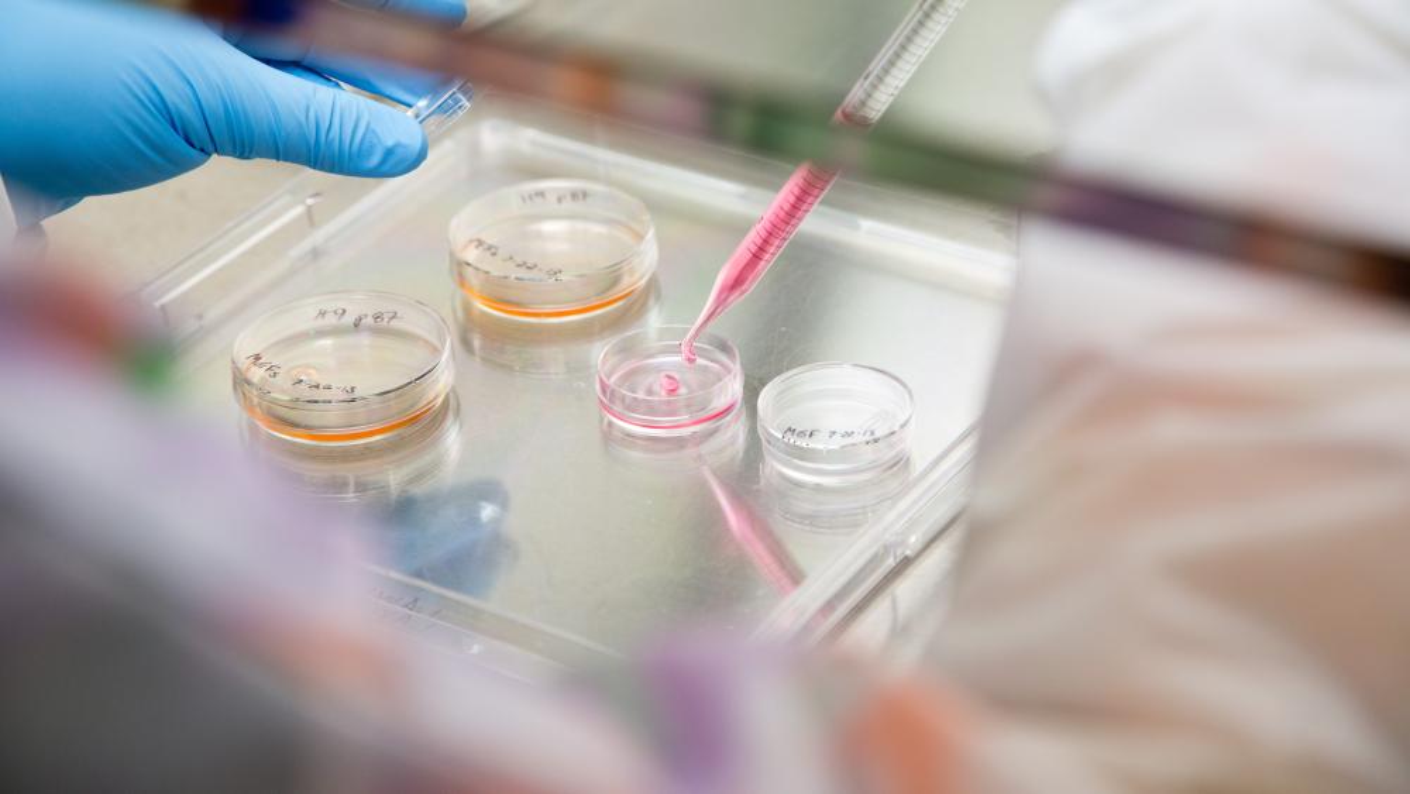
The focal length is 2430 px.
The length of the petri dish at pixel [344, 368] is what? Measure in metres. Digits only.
0.06

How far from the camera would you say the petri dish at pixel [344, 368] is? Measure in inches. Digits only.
26

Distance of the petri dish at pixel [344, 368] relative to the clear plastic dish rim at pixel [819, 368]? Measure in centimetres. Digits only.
13

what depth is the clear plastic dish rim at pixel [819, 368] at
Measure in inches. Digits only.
25

